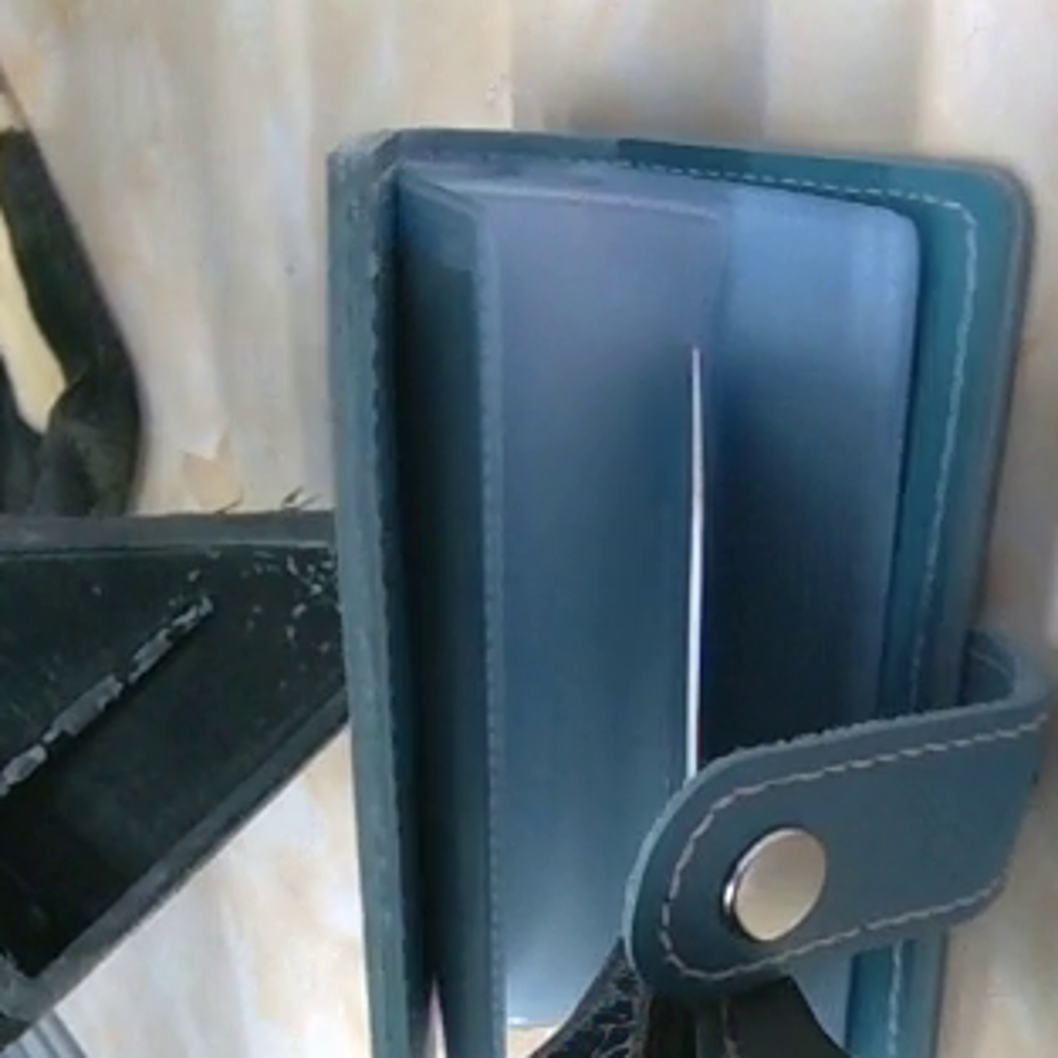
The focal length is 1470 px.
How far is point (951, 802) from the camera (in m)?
0.126
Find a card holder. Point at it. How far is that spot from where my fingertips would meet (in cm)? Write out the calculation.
Where the fingertips would meet: pixel (705, 935), depth ≈ 14.9 cm
Card holder: pixel (667, 552), depth ≈ 14.5 cm
Ahead = object depth - fingertip depth = 14.5 - 14.9 = -0.4 cm
Right of the fingertips ≈ -0.4 cm
Down from the fingertips ≈ -3.8 cm
Total distance = sqrt(ahead^2 + right^2 + down^2) = sqrt((-0.4)^2 + (-0.4)^2 + (-3.8)^2) = 3.8 cm
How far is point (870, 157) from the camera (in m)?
0.139
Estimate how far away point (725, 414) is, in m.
0.145
